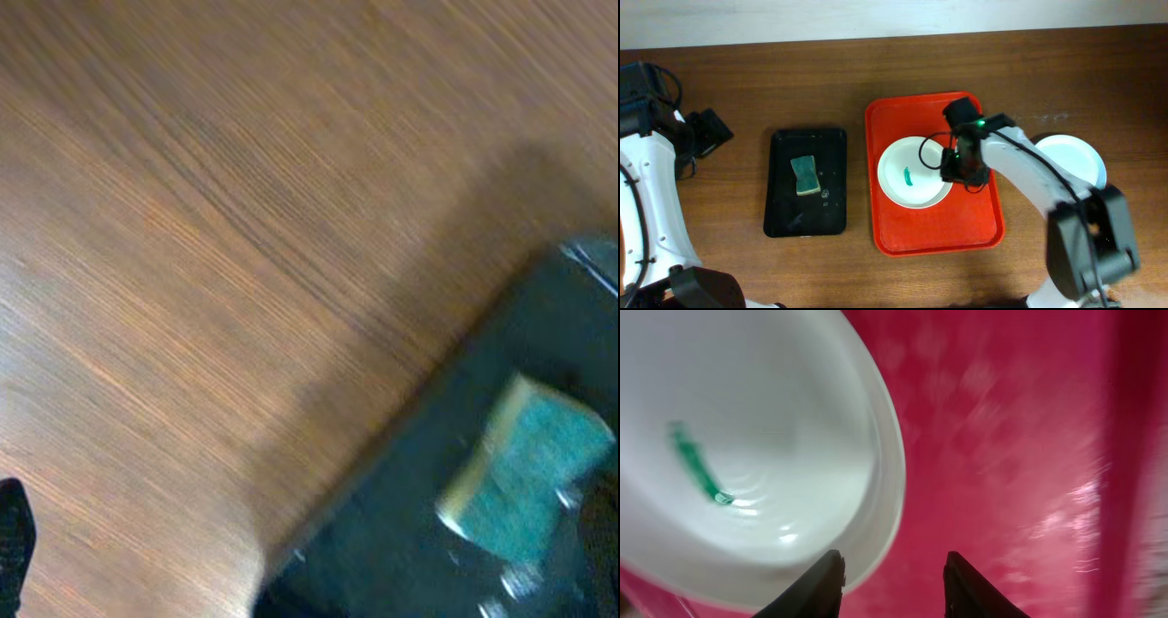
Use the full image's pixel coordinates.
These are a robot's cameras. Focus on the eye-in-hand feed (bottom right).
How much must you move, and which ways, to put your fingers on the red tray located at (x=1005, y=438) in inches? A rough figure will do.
Right by 2 in, up by 1 in, forward by 2 in.
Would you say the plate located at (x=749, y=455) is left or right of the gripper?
Left.
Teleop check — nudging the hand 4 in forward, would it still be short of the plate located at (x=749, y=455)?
No.
